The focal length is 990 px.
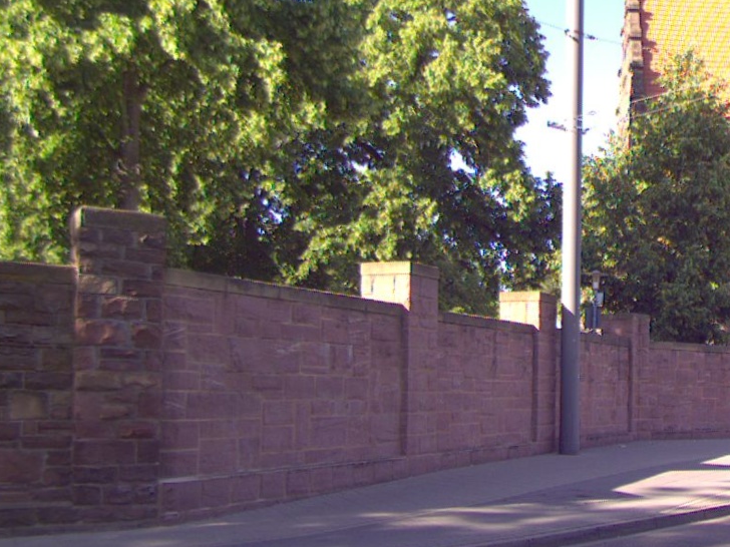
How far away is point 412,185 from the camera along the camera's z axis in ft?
109

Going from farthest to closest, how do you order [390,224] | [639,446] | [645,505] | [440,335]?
[390,224] > [639,446] > [440,335] > [645,505]

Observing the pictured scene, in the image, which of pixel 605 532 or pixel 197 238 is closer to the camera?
pixel 605 532

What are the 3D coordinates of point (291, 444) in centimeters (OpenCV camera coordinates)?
(-79, 182, 1118)

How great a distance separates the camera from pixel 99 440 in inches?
371

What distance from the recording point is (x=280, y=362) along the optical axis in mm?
11174

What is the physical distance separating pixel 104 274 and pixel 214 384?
1493mm

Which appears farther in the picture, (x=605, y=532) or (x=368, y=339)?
(x=368, y=339)

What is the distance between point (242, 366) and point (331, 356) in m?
1.55

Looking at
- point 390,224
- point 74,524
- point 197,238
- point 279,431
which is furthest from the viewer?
point 197,238

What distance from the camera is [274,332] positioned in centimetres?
1110

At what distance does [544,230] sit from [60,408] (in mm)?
26962

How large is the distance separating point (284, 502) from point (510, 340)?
645 cm

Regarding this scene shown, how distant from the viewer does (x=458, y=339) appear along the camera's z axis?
1443cm

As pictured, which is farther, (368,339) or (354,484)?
(368,339)

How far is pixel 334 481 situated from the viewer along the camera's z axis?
38.3 ft

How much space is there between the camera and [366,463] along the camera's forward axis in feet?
40.0

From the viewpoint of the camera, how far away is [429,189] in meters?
33.6

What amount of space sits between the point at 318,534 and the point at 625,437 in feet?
38.1

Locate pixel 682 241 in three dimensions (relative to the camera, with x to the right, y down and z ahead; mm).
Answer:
(8146, -863, 24794)

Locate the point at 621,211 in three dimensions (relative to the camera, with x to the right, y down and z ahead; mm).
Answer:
(6705, -1616, 25533)

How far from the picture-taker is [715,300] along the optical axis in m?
25.5

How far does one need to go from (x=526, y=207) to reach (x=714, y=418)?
14.3 metres
